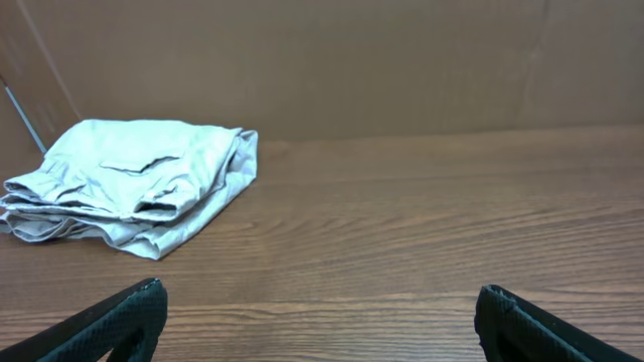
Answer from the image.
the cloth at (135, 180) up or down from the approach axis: Down.
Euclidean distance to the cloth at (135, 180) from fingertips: 0.413 m.
